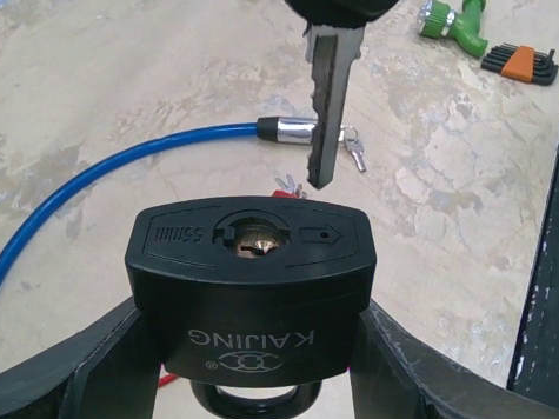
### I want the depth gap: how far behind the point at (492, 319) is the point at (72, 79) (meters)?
0.192 metres

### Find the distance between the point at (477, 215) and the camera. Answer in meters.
0.441 metres

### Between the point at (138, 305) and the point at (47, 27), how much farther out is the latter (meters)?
0.520 metres

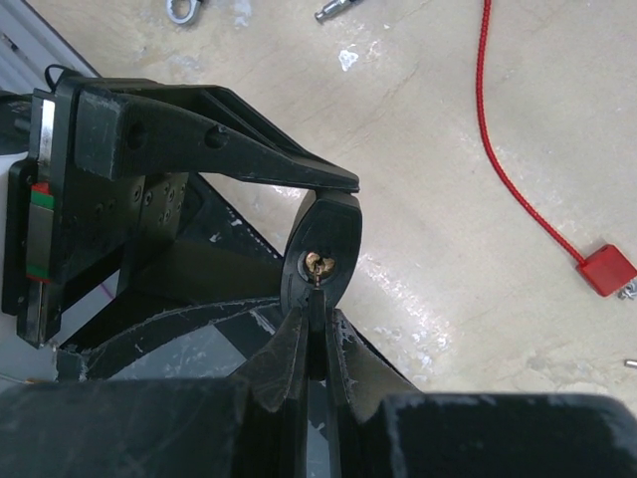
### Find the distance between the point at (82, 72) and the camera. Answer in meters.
0.445 metres

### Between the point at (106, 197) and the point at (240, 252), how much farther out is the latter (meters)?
0.305 metres

